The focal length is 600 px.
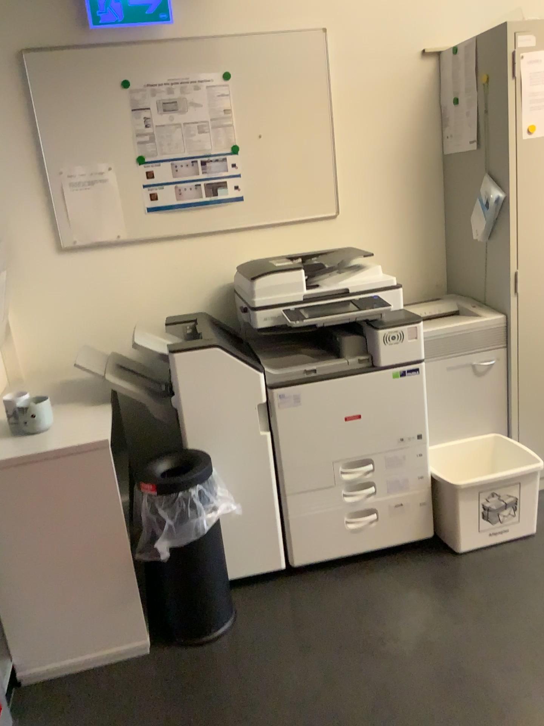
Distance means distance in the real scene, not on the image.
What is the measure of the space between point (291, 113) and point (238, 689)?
215 centimetres

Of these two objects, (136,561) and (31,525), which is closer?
(31,525)

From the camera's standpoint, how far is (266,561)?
2252mm

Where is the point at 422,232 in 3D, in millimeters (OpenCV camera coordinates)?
(703, -568, 2795)

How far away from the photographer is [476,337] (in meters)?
2.45

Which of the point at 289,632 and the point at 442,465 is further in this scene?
the point at 442,465

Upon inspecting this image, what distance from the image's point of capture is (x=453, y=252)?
2.78 m

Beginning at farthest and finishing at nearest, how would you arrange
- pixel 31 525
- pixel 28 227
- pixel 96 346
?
pixel 96 346 > pixel 28 227 > pixel 31 525

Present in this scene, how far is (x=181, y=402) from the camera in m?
2.03

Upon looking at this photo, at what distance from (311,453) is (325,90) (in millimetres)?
1516

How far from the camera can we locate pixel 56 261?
247 centimetres

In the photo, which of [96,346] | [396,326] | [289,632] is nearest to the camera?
[289,632]

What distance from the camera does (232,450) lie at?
6.95 feet

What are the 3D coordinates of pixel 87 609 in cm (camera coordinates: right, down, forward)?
(-58, 80, 190)

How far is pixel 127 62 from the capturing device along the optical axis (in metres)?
2.33

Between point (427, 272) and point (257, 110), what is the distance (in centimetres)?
106

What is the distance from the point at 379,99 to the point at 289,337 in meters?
1.14

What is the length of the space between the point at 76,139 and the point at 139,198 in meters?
0.32

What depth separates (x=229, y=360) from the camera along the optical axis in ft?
6.70

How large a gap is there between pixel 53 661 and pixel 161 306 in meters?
1.39

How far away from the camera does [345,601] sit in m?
2.13

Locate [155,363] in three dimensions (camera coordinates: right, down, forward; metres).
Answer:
(-0.42, 0.03, 2.18)

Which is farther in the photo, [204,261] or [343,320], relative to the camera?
[204,261]
